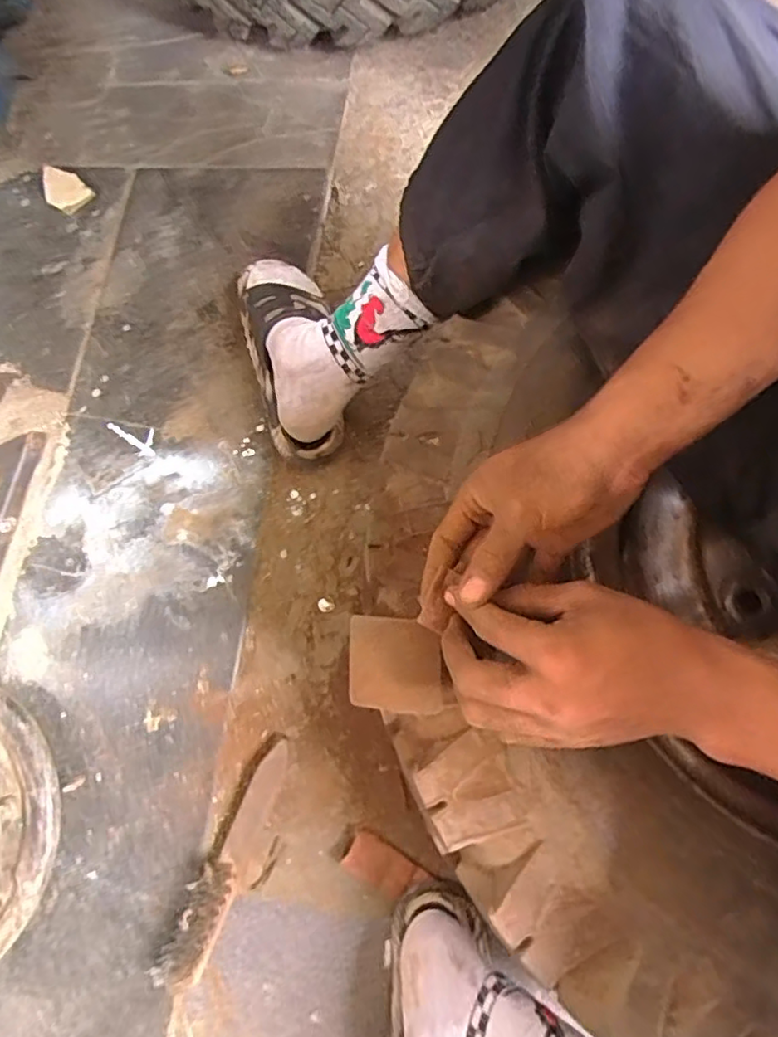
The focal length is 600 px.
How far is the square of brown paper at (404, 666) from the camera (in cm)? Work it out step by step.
Opposite edges: (398, 618), (398, 715)
Actual size parallel to the image plane ≈ 6.7 cm
Size in the image = 715 − 618 = 97 px
Depth = focal length × actual size / size in the image = 600 × 6.7 / 97 = 41.4 cm
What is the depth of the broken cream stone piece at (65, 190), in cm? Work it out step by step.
Opposite edges: (43, 193), (95, 193)
Actual size parallel to the image plane ≈ 7.6 cm
Size in the image = 95 − 43 = 52 px
Depth = focal length × actual size / size in the image = 600 × 7.6 / 52 = 87.7 cm
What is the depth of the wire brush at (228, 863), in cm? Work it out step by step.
Opposite edges: (288, 741), (158, 987)
Actual size parallel to the image plane ≈ 27.4 cm
Size in the image = √((288 − 158)² + (987 − 741)²) = 278 px
Depth = focal length × actual size / size in the image = 600 × 27.4 / 278 = 59.1 cm
